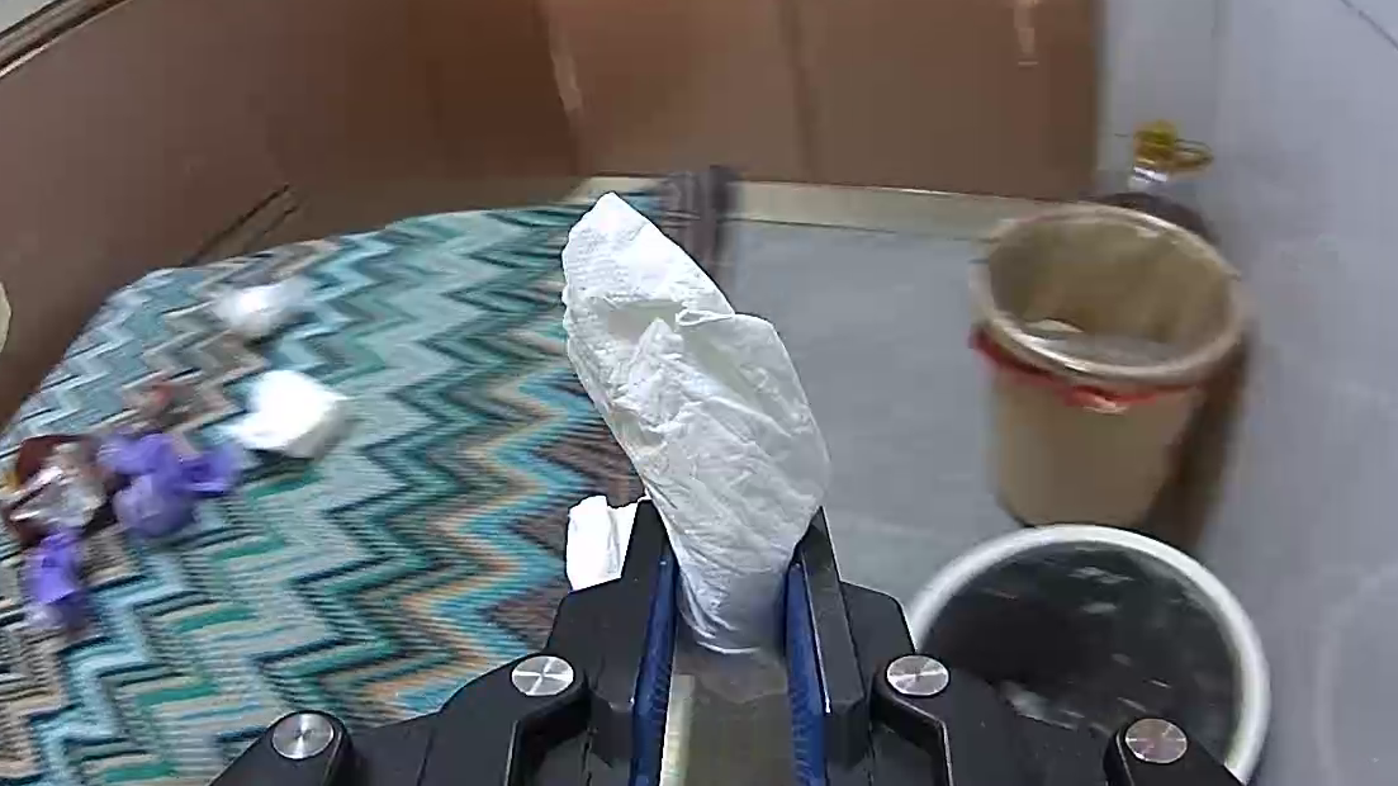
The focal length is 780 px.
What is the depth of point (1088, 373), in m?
0.590
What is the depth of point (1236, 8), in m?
0.651
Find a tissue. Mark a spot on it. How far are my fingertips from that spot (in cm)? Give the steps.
Where the fingertips would meet: pixel (735, 538), depth ≈ 12.9 cm
Tissue: pixel (692, 383), depth ≈ 10.9 cm
Ahead = object depth - fingertip depth = 10.9 - 12.9 = -2.0 cm
Right of the fingertips ≈ -0.6 cm
Down from the fingertips ≈ -2.8 cm
Straight-line distance = √(ahead² + right² + down²) = √((-2.0)² + (-0.6)² + (-2.8)²) = 3.5 cm
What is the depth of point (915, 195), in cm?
123.4
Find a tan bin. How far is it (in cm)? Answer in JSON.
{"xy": [1107, 315], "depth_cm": 80.5}
